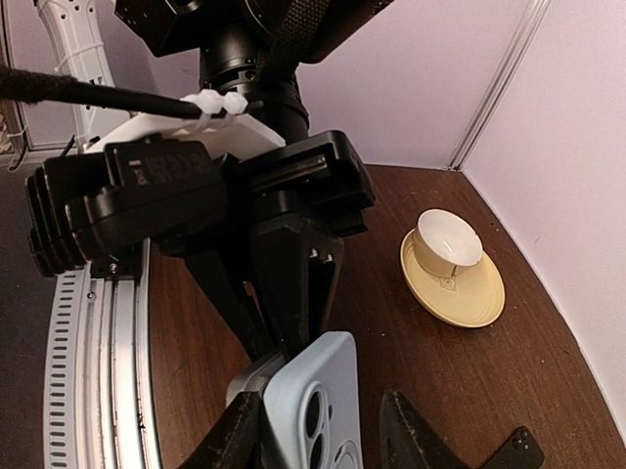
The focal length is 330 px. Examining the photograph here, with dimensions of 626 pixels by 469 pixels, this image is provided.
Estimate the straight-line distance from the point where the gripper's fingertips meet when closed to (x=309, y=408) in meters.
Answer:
0.004

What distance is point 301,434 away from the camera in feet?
0.27

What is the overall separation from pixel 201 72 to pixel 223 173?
79 mm

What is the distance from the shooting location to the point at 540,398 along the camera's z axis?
0.39m

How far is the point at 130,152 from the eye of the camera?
6.3 cm

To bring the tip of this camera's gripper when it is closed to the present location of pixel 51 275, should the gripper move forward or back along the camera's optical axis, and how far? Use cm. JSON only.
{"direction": "back", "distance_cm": 3.4}

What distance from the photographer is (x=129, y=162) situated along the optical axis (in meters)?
0.06

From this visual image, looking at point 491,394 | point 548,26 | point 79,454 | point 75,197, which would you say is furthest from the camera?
point 548,26

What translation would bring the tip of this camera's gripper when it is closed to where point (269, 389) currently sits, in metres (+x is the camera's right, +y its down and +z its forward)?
(-0.016, -0.008, -0.002)

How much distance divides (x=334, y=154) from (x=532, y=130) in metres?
0.70

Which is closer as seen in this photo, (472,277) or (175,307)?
(175,307)

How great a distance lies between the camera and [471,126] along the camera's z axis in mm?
754

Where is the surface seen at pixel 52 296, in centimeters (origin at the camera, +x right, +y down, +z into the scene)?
(-32.9, 8.0, 31.5)

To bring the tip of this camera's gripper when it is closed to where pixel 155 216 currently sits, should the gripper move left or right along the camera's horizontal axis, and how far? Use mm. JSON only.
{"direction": "left", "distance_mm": 37}

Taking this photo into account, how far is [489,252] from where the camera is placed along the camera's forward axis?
591 mm

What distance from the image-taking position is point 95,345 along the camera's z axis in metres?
0.30

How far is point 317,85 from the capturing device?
57.6cm

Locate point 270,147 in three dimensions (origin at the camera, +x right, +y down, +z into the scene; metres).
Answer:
(-0.018, -0.033, 0.125)

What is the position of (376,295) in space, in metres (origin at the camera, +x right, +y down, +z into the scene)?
(0.081, 0.089, 0.454)

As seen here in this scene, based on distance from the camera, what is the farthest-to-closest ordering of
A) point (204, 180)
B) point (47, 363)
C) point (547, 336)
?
1. point (547, 336)
2. point (47, 363)
3. point (204, 180)

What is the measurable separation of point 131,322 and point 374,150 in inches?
23.90

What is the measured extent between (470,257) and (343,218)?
1.223ft

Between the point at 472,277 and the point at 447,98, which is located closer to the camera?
the point at 472,277

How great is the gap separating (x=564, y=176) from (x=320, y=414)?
27.29 inches

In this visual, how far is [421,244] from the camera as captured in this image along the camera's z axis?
0.47 m

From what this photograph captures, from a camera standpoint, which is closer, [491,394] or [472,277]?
[491,394]

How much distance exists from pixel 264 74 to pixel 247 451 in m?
0.15
